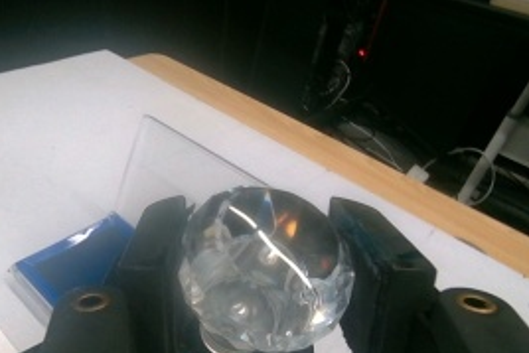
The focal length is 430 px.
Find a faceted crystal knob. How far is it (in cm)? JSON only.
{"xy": [265, 267], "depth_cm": 8.3}
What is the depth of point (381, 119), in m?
1.961
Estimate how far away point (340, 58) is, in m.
1.876
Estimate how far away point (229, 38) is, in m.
1.500
